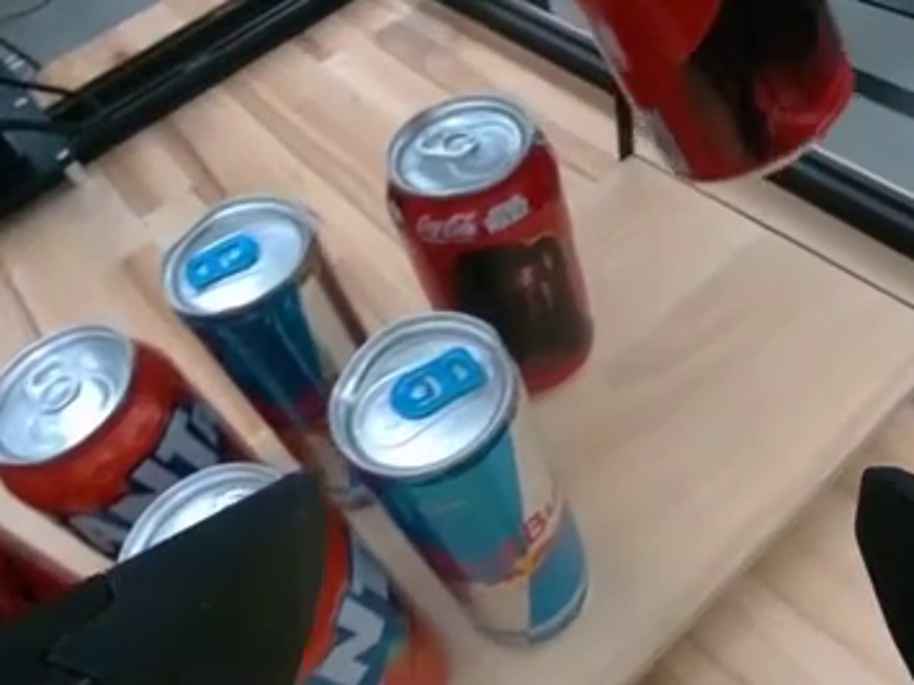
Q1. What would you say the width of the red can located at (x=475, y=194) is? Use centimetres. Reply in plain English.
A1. The breadth of the red can located at (x=475, y=194) is about 6.1 centimetres.

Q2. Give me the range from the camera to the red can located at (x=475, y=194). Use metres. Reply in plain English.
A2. The range from the camera to the red can located at (x=475, y=194) is 0.288 metres.

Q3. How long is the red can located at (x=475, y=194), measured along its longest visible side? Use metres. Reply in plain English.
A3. The longest visible dimension of the red can located at (x=475, y=194) is 0.129 metres.

